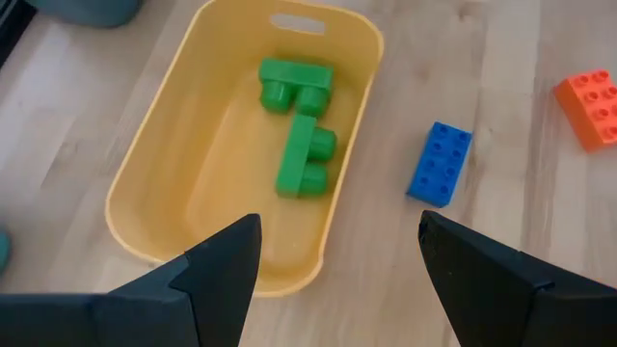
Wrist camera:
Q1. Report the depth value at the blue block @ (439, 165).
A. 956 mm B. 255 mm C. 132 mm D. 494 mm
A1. B. 255 mm

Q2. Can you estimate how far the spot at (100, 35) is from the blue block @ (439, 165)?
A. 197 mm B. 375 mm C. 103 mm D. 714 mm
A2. B. 375 mm

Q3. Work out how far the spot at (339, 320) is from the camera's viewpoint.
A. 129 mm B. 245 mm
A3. B. 245 mm

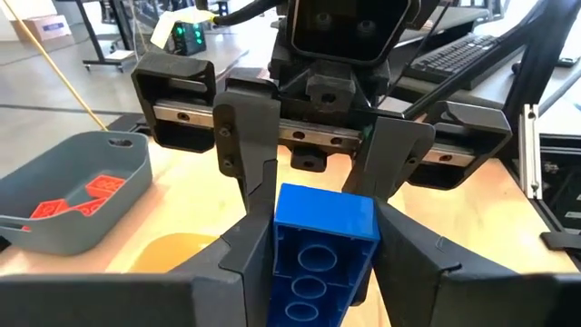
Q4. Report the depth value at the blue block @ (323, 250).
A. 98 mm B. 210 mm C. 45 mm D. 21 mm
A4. A. 98 mm

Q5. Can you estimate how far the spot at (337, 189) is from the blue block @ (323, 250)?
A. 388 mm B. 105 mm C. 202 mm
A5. A. 388 mm

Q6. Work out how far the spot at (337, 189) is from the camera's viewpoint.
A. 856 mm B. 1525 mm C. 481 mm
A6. C. 481 mm

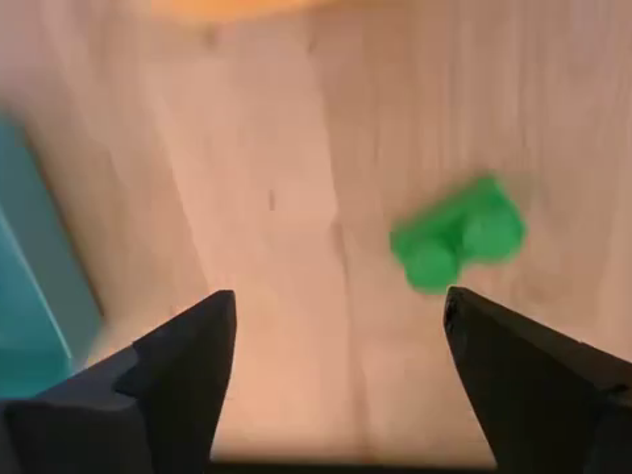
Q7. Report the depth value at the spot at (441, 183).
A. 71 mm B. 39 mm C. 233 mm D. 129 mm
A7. C. 233 mm

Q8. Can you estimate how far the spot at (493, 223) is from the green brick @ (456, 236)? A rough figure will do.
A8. 19 mm.

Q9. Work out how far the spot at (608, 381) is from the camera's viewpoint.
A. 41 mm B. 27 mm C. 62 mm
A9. C. 62 mm

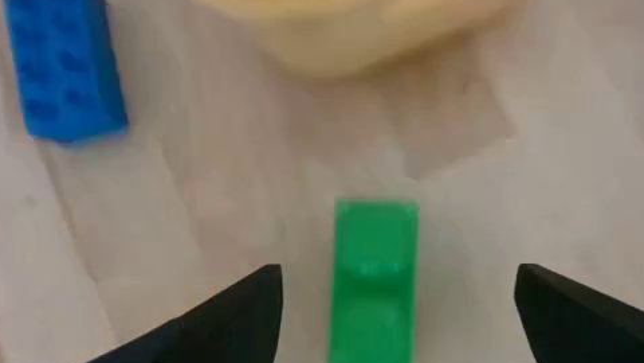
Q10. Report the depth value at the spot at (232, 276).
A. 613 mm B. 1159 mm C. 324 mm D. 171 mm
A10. D. 171 mm

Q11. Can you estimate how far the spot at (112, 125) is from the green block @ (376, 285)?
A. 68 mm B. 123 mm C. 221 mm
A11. B. 123 mm

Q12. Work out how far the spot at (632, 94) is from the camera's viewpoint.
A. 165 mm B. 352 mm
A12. A. 165 mm

